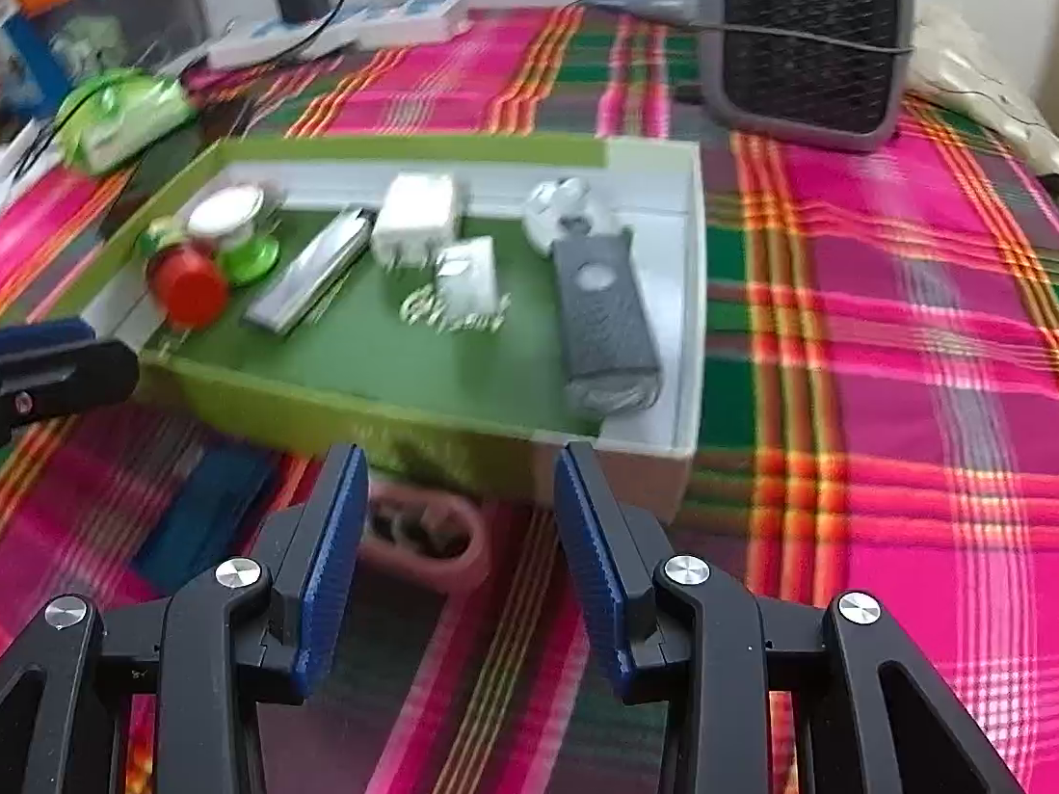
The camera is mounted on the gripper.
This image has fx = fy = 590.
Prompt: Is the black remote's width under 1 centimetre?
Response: no

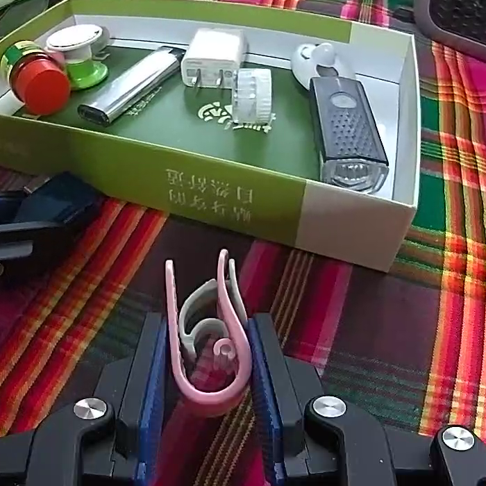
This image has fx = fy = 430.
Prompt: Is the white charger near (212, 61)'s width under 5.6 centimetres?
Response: yes

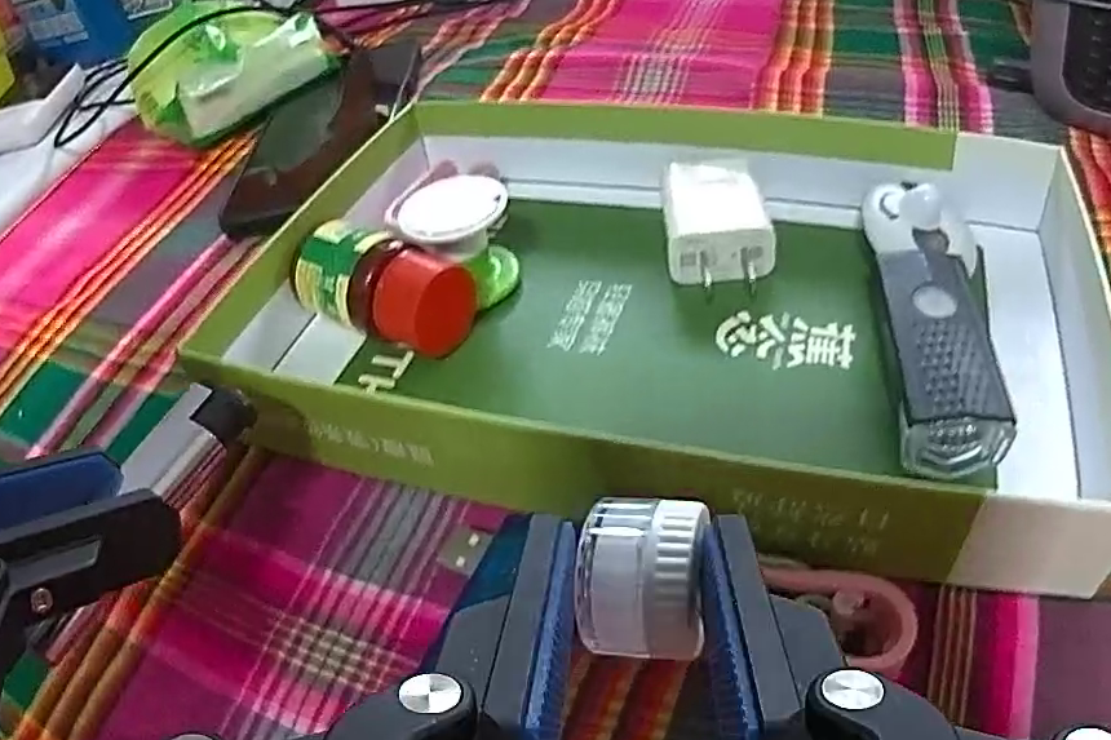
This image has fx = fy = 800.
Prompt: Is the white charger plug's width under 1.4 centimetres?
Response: no

